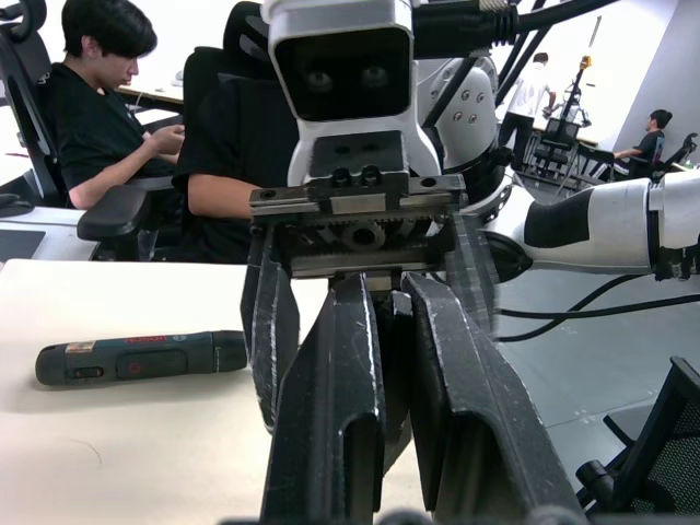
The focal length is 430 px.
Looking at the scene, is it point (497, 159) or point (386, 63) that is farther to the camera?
point (497, 159)

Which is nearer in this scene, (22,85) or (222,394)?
(222,394)

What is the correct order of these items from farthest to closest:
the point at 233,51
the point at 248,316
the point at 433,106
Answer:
the point at 233,51
the point at 433,106
the point at 248,316

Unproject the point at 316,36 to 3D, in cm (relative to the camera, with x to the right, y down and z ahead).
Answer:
(-0.9, -6.3, 11.8)

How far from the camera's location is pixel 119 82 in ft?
3.833

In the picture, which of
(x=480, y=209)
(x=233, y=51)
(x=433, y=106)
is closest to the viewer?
(x=433, y=106)

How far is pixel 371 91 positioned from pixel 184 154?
0.907 metres

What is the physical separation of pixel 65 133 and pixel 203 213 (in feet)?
1.615

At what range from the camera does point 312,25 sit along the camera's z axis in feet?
0.385

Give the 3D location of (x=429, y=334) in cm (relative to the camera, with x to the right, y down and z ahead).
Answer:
(1.3, 1.2, 6.9)

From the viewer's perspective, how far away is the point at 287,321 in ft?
0.435

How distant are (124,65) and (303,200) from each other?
4.138ft

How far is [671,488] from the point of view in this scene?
57.5cm

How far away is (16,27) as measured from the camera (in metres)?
1.048

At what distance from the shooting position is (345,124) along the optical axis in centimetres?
14.6

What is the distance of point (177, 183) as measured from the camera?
945mm

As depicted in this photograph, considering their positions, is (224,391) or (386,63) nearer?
(386,63)

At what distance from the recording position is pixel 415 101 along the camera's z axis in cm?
14.3

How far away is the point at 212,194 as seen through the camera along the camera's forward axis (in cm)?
92.2

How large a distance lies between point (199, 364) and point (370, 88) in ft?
1.038

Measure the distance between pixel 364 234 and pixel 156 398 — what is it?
29.6cm

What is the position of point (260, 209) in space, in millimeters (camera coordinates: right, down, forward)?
(-31, -18, 148)

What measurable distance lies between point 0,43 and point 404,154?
131.6 centimetres
